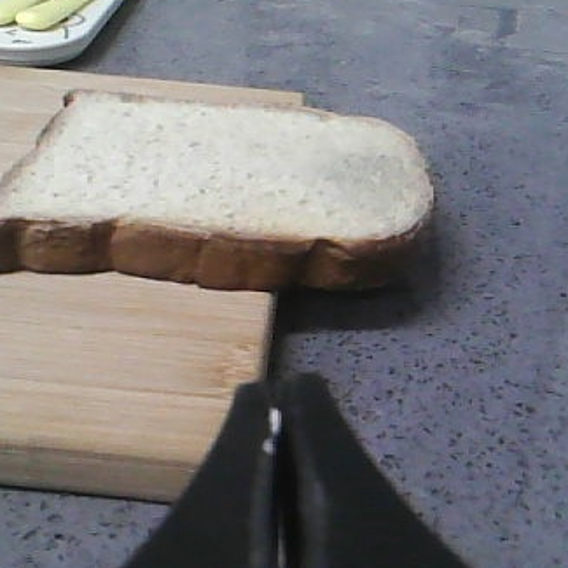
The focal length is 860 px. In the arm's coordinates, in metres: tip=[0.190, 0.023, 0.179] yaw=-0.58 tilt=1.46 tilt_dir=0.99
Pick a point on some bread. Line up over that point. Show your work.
Bread: at (217, 187)
Spot straight below the gripper: below the picture
Offset right in the picture ≈ -0.020 m
Offset up in the picture ≈ 0.159 m
Picture right, in the arm's axes = (cos(yaw), sin(yaw)) = (cos(-0.58), sin(-0.58)) = (0.836, -0.548)
Picture up, in the arm's axes = (-sin(yaw), cos(yaw)) = (0.548, 0.836)
Move = offset right × picture right + offset up × picture up = -0.020 × (0.836, -0.548) + 0.159 × (0.548, 0.836) = (0.070, 0.144) m
Target = tip + move = (0.190, 0.023) + (0.070, 0.144) = (0.260, 0.167) m
Distance to move = √(0.070² + 0.144²) = 0.160 m
Lined up to begin with (within 0.02 m)? 0.160 ≥ 0.02, so no
